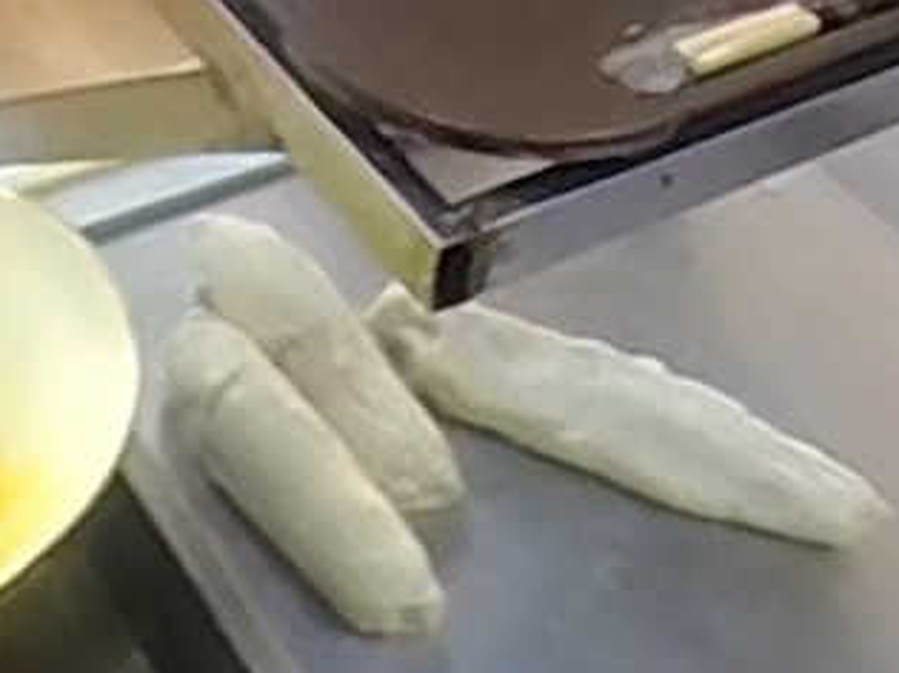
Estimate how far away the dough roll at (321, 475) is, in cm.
61.5
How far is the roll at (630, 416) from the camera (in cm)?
64.6
